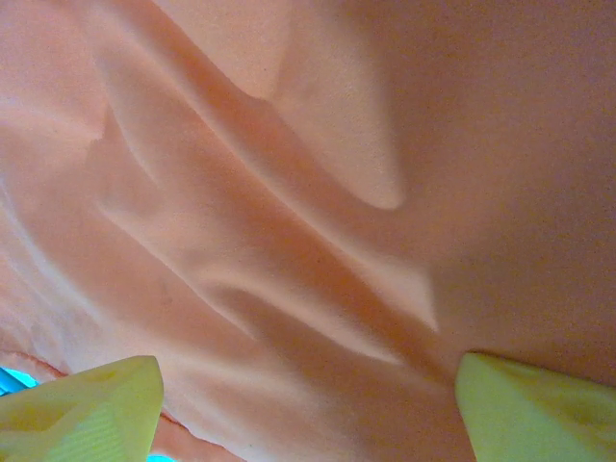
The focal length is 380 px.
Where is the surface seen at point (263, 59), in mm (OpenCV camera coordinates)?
(-9, -39, 84)

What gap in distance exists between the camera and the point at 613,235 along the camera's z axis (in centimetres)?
6.6

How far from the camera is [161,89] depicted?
10.7 cm

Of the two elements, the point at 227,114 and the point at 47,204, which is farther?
the point at 47,204

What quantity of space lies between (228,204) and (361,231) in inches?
1.57

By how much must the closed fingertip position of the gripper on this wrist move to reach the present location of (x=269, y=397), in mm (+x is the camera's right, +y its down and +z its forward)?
(-14, 25, 43)

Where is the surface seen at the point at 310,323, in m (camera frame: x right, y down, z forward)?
(0.002, 0.027, 0.112)

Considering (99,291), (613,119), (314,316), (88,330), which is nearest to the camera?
(613,119)

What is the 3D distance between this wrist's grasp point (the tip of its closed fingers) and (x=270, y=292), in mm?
29

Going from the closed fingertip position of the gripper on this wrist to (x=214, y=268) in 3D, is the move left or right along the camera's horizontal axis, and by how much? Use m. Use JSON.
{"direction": "left", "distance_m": 0.029}

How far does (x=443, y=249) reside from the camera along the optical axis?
0.083m

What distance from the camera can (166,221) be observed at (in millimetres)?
123

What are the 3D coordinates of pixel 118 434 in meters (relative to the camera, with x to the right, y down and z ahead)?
(-0.037, 0.040, 0.075)

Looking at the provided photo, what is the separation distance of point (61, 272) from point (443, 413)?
0.187 meters

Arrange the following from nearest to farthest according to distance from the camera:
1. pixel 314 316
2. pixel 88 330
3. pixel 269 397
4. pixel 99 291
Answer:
pixel 314 316, pixel 269 397, pixel 99 291, pixel 88 330

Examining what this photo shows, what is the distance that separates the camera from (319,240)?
10.0cm

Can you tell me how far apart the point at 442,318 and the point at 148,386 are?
0.232 ft

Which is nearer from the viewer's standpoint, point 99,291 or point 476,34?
point 476,34

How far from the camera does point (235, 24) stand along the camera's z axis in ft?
0.272

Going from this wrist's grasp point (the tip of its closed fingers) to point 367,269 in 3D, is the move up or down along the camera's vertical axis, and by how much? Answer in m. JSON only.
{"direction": "up", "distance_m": 0.026}

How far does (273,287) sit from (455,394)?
5.6 centimetres

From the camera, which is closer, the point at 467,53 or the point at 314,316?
the point at 467,53

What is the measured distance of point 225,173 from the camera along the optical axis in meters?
0.106

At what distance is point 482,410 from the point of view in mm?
82

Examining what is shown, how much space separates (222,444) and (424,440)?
0.108 metres

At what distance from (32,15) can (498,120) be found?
147 mm

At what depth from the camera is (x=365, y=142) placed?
8.1cm
